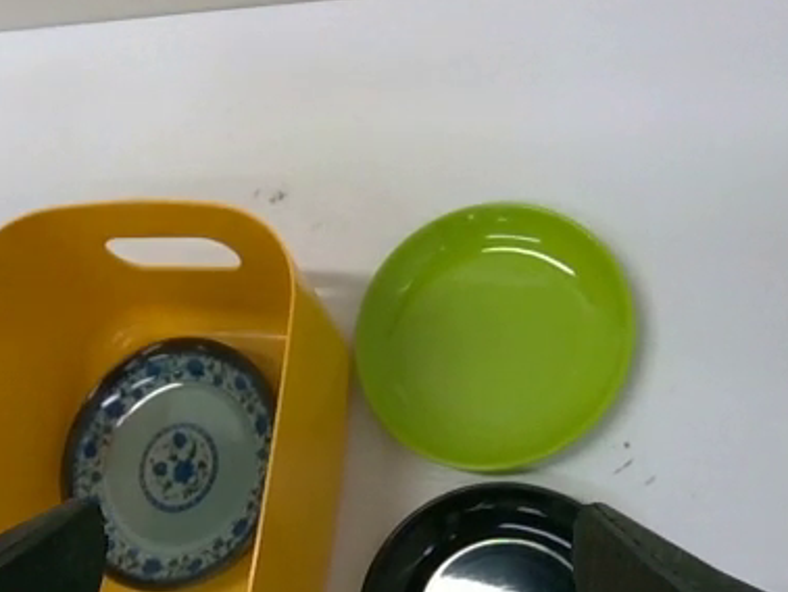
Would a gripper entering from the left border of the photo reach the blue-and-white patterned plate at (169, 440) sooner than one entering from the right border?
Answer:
Yes.
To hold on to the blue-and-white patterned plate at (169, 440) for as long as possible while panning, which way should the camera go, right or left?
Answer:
Left.
